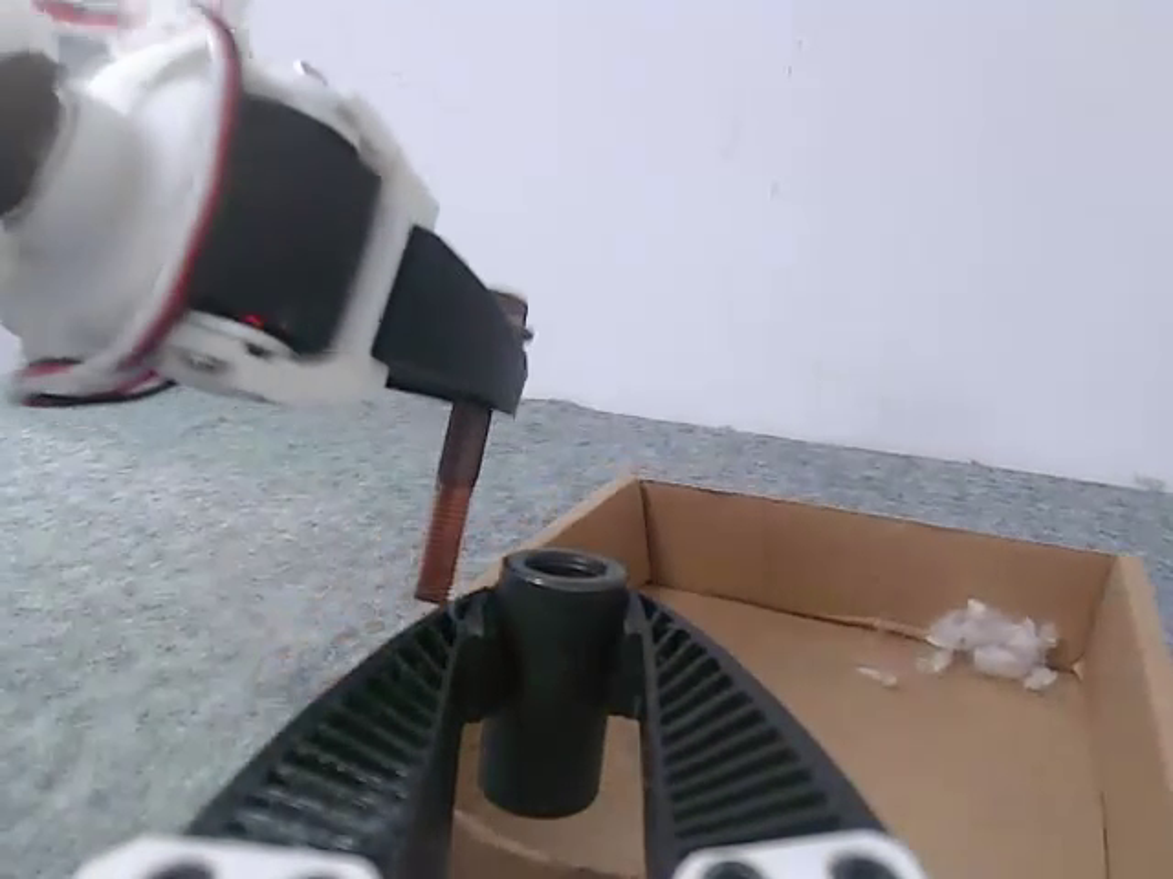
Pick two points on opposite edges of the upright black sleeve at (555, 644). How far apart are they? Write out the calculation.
Real span ≈ 3.7 cm
Opposite edges: (534, 817), (567, 548)
Apparent span = √((567 − 534)² + (817 − 548)²) = 271 px
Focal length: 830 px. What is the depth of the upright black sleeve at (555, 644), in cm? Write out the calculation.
Depth = focal length × real span ÷ apparent span = 830 × 3.7 ÷ 271 = 11.3 cm
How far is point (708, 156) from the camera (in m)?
0.390
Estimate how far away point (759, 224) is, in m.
0.392
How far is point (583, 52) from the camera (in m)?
0.395
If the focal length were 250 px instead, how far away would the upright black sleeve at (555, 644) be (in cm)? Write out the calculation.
Depth = focal length × real span ÷ apparent span = 250 × 3.7 ÷ 271 = 3.4 cm
